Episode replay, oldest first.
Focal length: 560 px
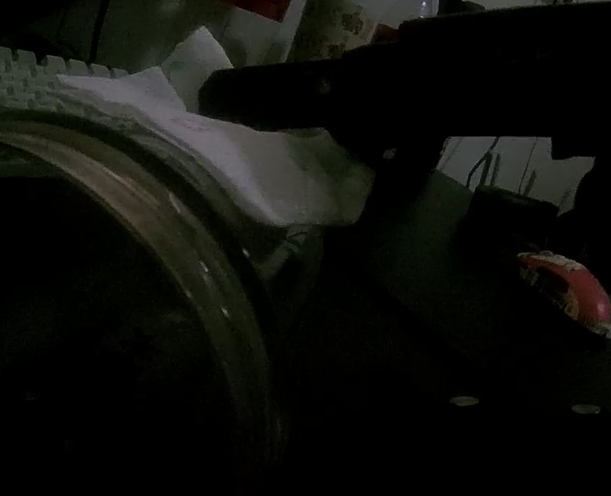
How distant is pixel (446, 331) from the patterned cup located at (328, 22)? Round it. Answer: ~0.40 m
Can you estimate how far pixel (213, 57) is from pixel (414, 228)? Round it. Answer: ~0.34 m
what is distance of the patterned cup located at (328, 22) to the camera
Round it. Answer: ~0.57 m
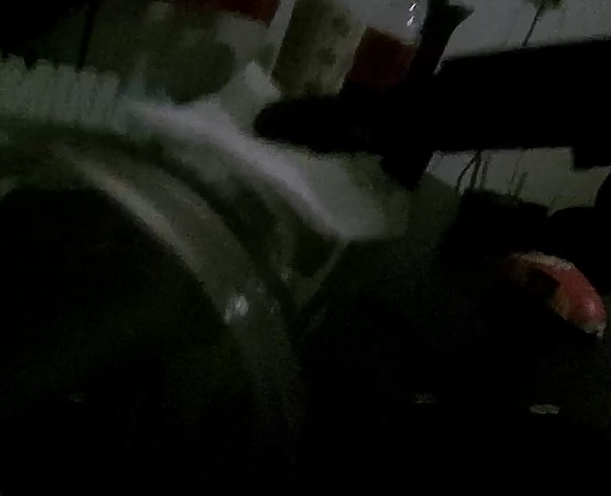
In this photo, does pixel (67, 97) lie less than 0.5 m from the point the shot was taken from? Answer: yes
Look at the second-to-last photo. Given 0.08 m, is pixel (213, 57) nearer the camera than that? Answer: no
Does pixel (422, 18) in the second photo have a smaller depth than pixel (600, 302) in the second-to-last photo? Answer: no
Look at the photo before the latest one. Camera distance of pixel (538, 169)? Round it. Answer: ~1.23 m
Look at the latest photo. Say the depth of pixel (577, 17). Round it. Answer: ~1.23 m
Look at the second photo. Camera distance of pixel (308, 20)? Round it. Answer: ~0.58 m
